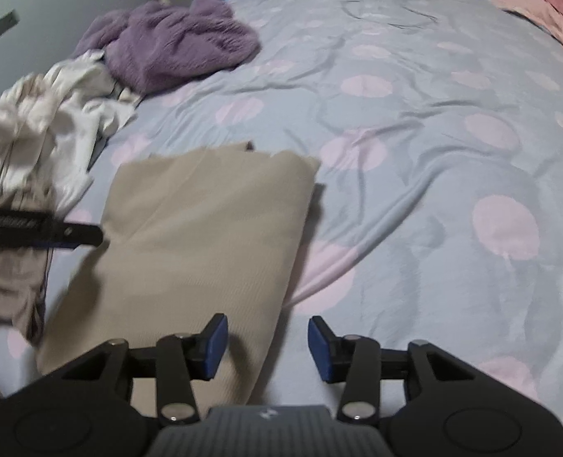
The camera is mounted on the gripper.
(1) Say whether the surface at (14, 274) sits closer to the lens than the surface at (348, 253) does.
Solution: No
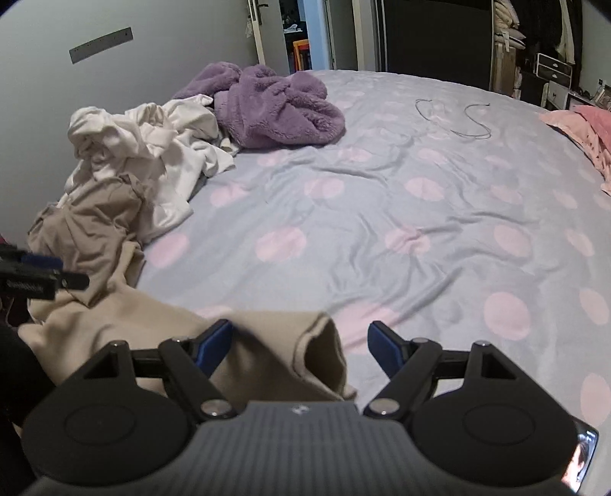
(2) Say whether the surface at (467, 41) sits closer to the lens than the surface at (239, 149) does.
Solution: No
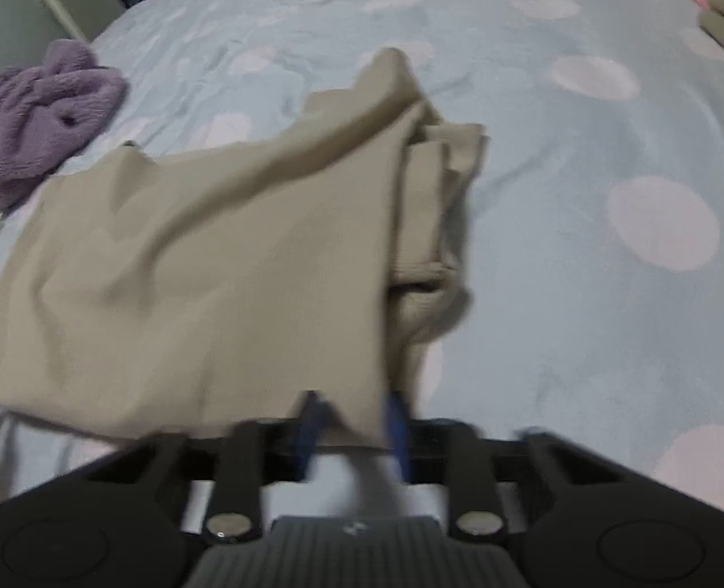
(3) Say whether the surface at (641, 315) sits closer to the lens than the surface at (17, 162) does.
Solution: Yes
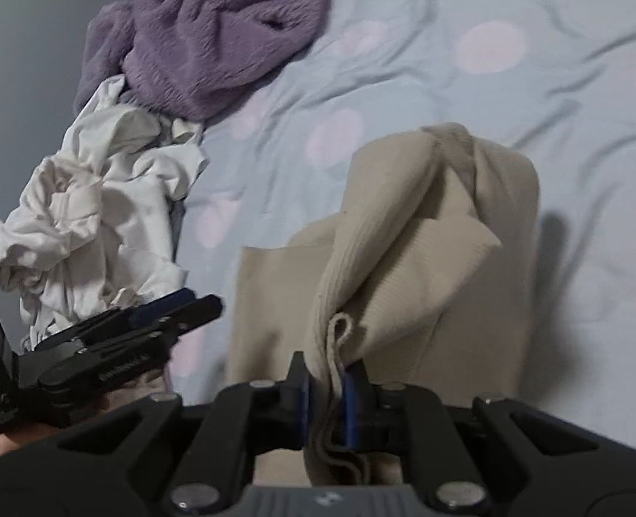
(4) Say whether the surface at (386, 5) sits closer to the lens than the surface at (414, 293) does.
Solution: No
